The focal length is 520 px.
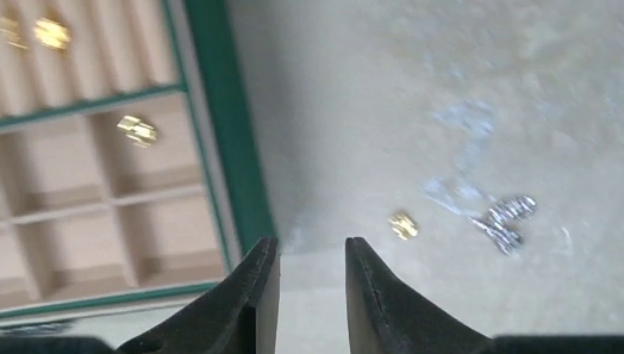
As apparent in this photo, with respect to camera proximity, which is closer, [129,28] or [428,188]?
[129,28]

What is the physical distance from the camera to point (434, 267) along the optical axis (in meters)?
0.27

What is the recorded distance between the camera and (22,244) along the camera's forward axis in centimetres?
23.6

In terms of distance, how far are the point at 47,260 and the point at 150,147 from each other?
80 millimetres

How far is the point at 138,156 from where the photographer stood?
229mm

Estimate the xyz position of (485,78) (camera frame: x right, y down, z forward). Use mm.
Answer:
(83, -48, 250)

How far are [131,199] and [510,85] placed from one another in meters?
0.18

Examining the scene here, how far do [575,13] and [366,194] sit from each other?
0.13 meters

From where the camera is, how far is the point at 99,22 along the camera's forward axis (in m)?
0.21

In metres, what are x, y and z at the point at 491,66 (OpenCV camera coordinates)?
(0.086, -0.053, 0.248)

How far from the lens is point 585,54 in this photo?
0.24 meters

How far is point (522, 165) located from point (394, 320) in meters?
0.20

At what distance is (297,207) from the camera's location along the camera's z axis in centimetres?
27.5

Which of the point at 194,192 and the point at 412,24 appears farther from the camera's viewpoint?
the point at 412,24

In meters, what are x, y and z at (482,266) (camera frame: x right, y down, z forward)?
(0.090, 0.047, 0.270)

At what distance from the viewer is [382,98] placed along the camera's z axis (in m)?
0.26

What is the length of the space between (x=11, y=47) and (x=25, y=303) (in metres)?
0.12

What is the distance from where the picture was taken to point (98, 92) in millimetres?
215

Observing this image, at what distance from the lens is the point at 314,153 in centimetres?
26.7

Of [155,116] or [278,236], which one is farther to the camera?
[278,236]

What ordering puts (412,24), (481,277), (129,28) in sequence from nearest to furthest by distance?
1. (129,28)
2. (412,24)
3. (481,277)

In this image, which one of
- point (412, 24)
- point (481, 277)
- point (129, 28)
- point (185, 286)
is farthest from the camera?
point (481, 277)

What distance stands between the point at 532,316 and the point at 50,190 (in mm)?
252
